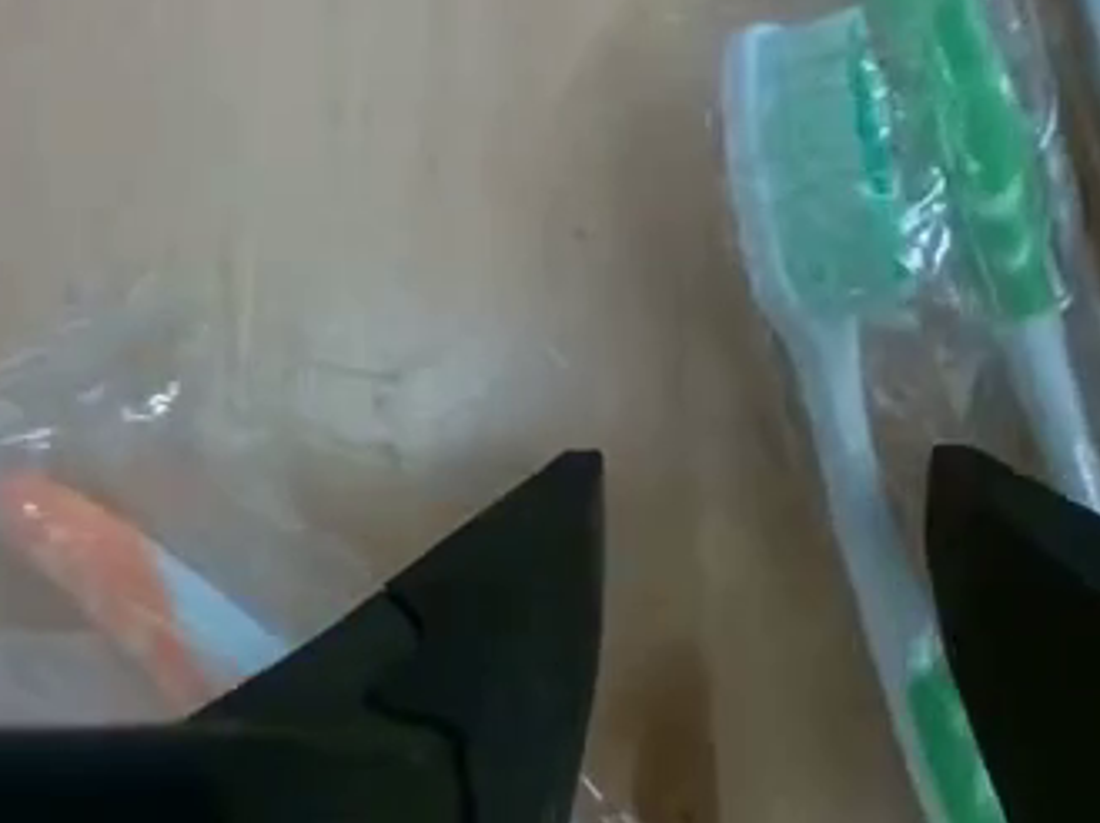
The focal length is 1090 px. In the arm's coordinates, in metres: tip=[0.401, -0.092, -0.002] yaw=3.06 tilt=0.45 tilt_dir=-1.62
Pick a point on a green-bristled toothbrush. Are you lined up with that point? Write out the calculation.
Green-bristled toothbrush: pixel (814, 182)
Spot straight below the gripper: (785, 505)
Gap right in the image ~ 0.001 m
Gap up in the image ~ 0.031 m
Image right, in the arm's axes = (cos(yaw), sin(yaw)) = (cos(3.06), sin(3.06)) = (-0.997, 0.082)
Image up, in the arm's axes = (-sin(yaw), cos(yaw)) = (-0.082, -0.997)
Move = gap right * image right + gap up * image up = 0.001 * (-0.997, 0.082) + 0.031 * (-0.082, -0.997) = (-0.004, -0.031) m
New position = tip + move = (0.401, -0.092) + (-0.004, -0.031) = (0.397, -0.123) m
Distance to move = sqrt((-0.004)**2 + (-0.031)**2) = 0.031 m
Lined up (within 0.02 m)? 0.031 >= 0.02, so no
